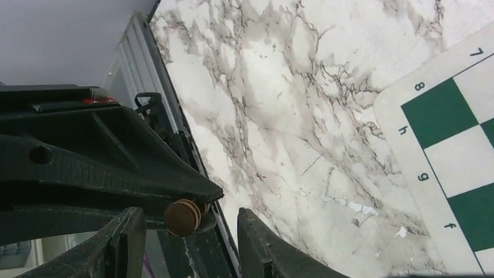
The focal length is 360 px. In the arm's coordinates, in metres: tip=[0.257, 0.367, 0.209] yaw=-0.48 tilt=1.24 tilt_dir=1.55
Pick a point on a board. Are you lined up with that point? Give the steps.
Board: pixel (463, 113)
Spot straight below the gripper: (197, 213)
Gap right in the image ≈ 0.047 m
Gap up in the image ≈ 0.066 m
Image right, in the arm's axes = (cos(yaw), sin(yaw)) = (cos(-0.48), sin(-0.48)) = (0.887, -0.462)
Image up, in the arm's axes = (-sin(yaw), cos(yaw)) = (0.462, 0.887)
Move = gap right · image right + gap up · image up = 0.047 · (0.887, -0.462) + 0.066 · (0.462, 0.887) = (0.072, 0.037) m
Target = tip + move = (0.257, 0.367) + (0.072, 0.037) = (0.329, 0.404) m
Distance to move = √(0.072² + 0.037²) = 0.081 m
Lined up (within 0.02 m)? 0.081 ≥ 0.02, so no
